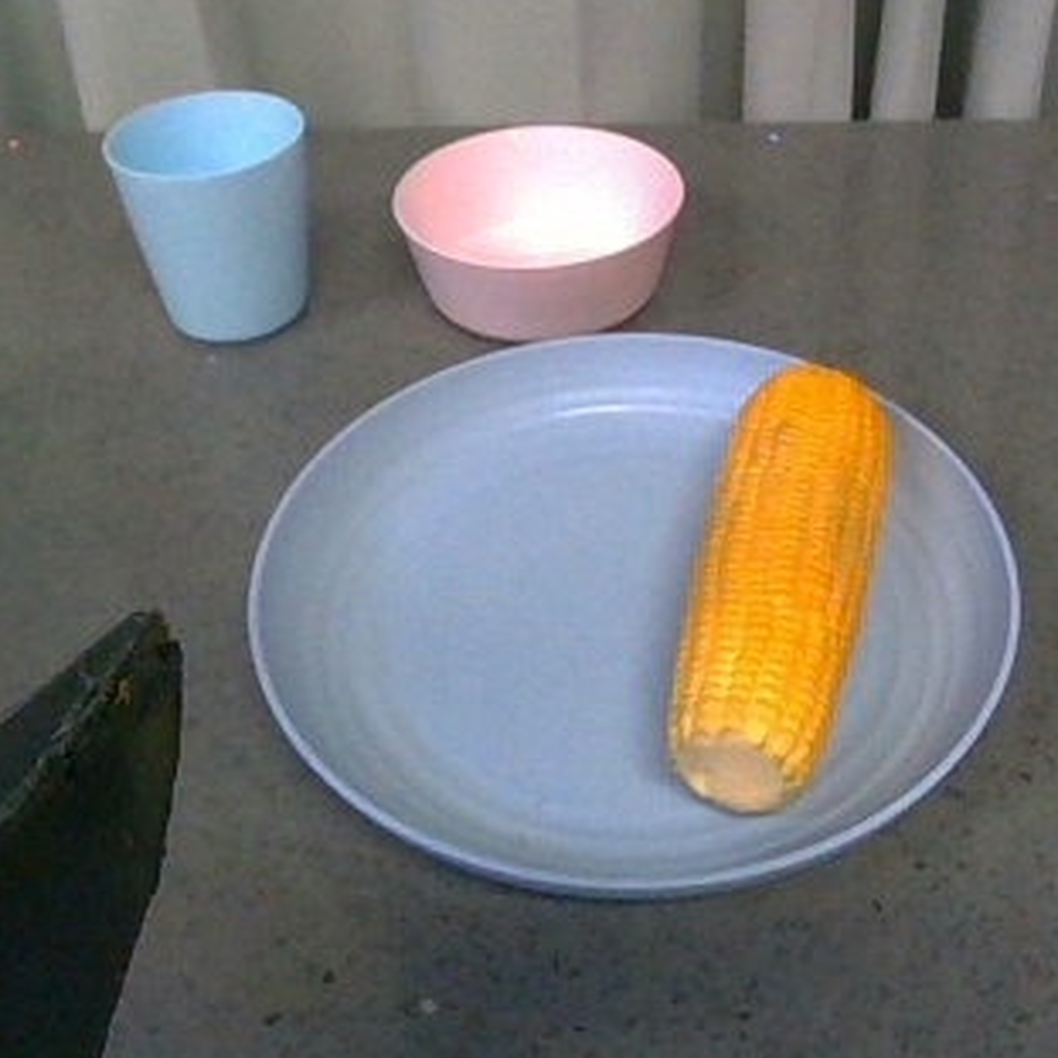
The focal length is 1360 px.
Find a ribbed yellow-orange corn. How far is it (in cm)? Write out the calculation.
Position in the image: (801, 491)
Edges: (695, 569), (861, 605)
Size in the image = √((861 − 695)² + (605 − 569)²) = 170 px
True size ≈ 4.7 cm
Distance from the camera = focal length × true size ÷ size in the image = 1360 × 4.7 ÷ 170 = 37.6 cm
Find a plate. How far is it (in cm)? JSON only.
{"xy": [474, 563], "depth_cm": 43.6}
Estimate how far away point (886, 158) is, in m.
0.691
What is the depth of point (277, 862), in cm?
35.0
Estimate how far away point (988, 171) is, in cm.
67.6
